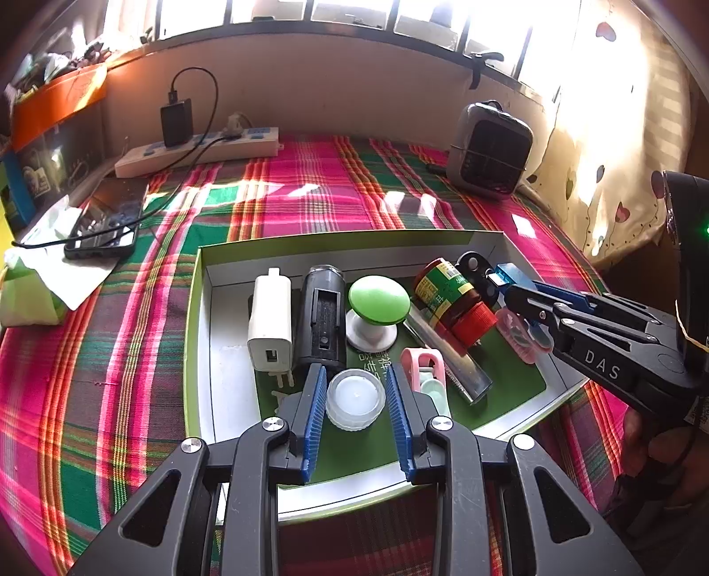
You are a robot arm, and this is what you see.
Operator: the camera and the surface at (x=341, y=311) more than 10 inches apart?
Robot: No.
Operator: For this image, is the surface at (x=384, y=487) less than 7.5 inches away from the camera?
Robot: Yes.
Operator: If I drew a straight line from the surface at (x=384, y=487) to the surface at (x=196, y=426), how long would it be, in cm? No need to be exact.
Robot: 9 centimeters.
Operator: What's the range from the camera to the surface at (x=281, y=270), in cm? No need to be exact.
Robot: 18 centimeters.
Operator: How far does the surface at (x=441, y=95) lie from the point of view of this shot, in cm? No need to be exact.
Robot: 39 centimeters.
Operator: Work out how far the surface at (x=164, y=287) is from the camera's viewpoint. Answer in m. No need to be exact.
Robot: 0.16 meters.
